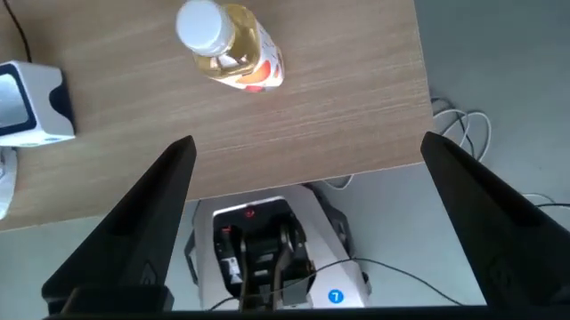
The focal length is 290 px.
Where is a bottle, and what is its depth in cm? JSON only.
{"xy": [224, 36], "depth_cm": 22.2}
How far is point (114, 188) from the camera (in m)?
0.454
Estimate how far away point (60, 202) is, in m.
0.475
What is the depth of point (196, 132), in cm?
42.0
